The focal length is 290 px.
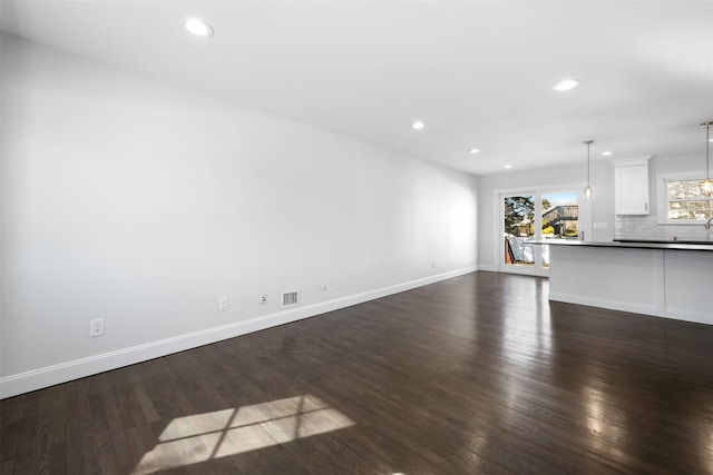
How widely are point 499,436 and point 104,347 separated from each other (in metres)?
3.16

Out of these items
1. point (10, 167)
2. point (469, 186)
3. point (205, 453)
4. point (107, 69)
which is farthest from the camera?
point (469, 186)

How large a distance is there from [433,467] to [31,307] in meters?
3.07

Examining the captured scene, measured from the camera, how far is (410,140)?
4.86 m

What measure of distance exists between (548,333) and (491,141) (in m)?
3.07

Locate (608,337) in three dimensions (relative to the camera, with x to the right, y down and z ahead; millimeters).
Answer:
(2825, 1122, 3283)

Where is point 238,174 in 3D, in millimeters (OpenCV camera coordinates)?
(-1351, -730, 3371)

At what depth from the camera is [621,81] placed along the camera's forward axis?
2852 millimetres

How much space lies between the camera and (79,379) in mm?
2430

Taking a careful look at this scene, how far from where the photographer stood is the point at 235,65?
2627mm

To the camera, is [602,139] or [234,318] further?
[602,139]

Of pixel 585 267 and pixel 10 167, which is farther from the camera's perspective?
pixel 585 267

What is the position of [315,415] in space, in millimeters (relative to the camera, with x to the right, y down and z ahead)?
(-271, 1186, 1952)

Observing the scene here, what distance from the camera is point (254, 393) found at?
87.8 inches

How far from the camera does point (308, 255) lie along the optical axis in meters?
4.07

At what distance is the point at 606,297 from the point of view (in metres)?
4.46

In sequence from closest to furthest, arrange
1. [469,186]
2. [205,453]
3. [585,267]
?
[205,453], [585,267], [469,186]

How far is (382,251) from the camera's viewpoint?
521 centimetres

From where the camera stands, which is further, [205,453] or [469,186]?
[469,186]

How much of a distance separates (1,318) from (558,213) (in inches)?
352

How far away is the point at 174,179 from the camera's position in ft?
9.58

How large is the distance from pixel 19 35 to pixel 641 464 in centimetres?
490

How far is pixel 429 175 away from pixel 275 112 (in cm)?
374
